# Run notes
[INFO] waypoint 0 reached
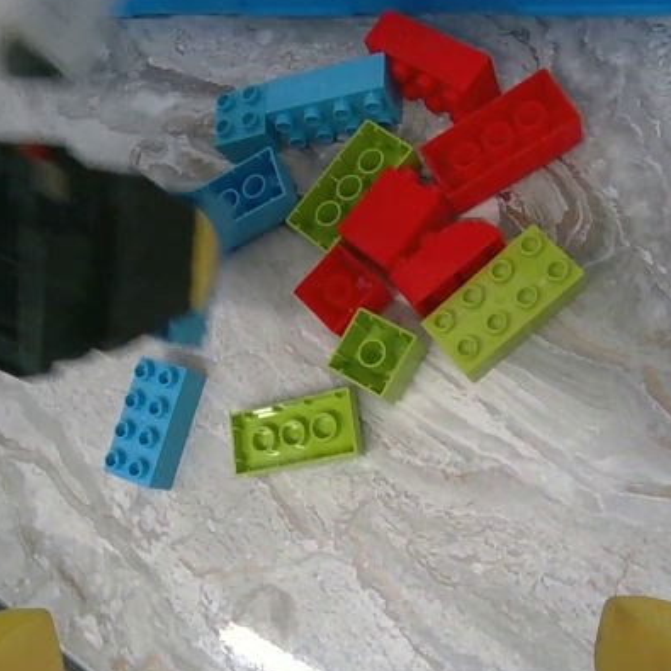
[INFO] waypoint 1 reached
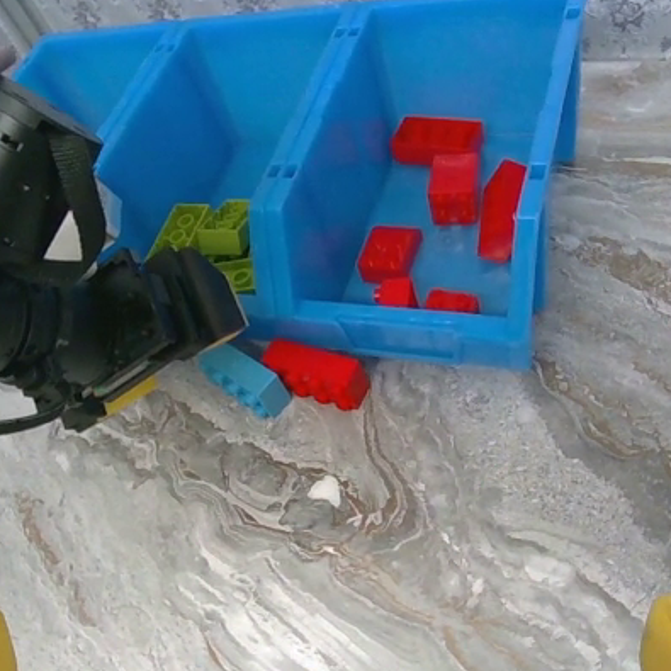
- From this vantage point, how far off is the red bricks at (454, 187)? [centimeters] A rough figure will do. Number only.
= 46
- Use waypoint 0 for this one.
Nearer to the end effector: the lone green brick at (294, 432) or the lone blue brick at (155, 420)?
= lone green brick
